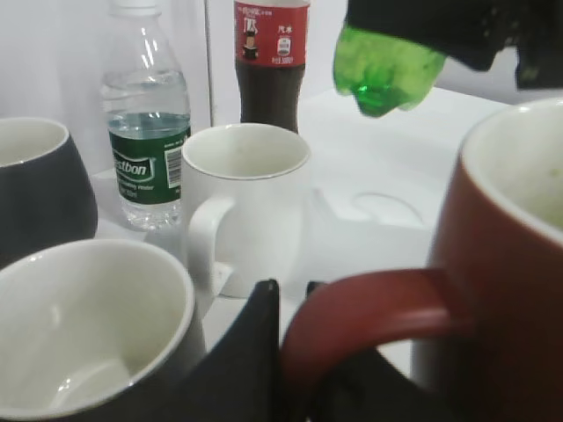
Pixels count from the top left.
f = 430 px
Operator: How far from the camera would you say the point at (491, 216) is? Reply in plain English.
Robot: Roughly 7 centimeters from the viewpoint.
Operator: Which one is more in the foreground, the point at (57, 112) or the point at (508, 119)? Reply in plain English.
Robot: Looks like the point at (508, 119).
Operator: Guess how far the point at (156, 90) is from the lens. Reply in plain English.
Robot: 29 centimeters from the camera.
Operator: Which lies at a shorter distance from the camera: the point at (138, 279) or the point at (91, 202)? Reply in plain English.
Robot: It's the point at (138, 279).
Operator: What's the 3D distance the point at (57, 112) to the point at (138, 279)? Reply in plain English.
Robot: Somewhere around 25 centimeters.
